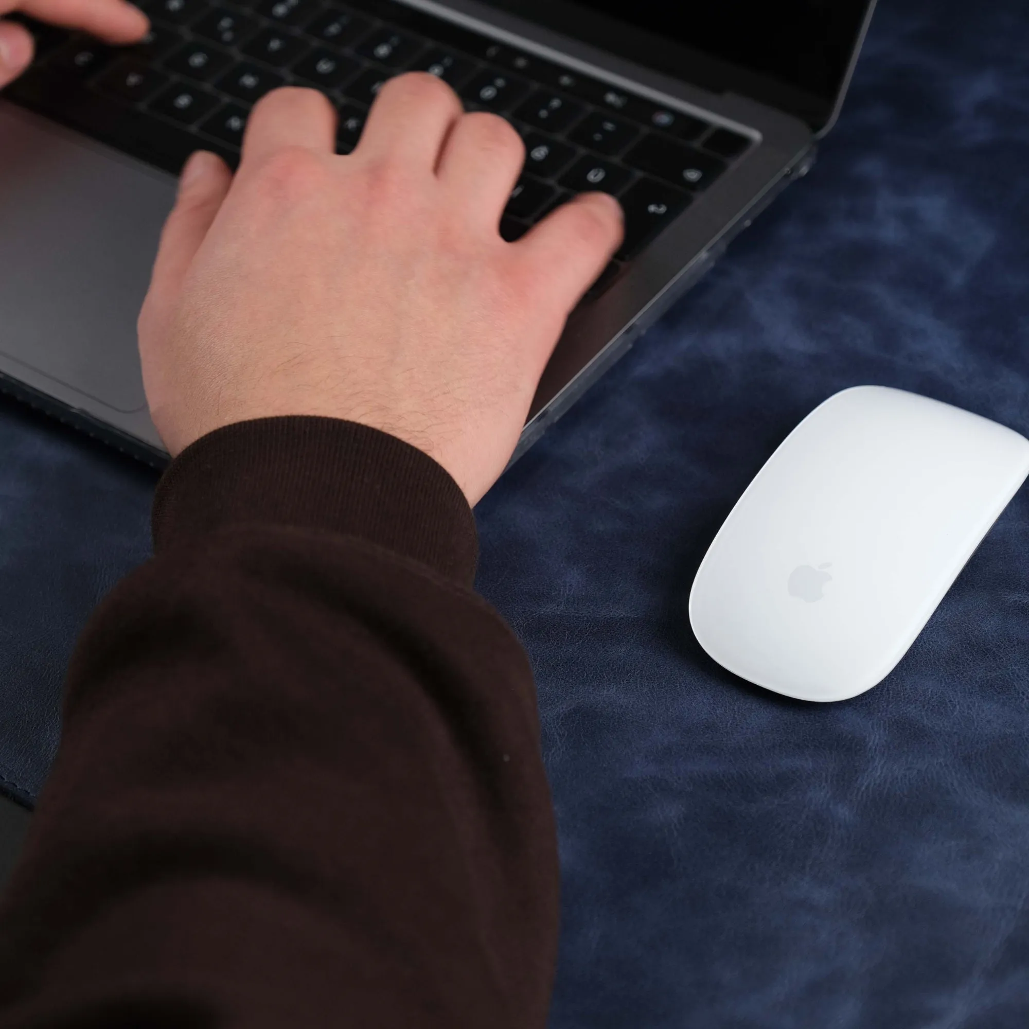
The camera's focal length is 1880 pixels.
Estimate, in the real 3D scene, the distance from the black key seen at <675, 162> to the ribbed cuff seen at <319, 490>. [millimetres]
About 200 mm
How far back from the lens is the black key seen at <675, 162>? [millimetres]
About 568 mm
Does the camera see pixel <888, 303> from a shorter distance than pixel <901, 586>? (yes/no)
No
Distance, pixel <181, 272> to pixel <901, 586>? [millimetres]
About 212 mm
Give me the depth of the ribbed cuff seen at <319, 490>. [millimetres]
About 421 mm
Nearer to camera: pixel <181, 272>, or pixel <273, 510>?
Pixel <273, 510>
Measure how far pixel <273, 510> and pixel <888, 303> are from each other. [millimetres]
About 222 mm
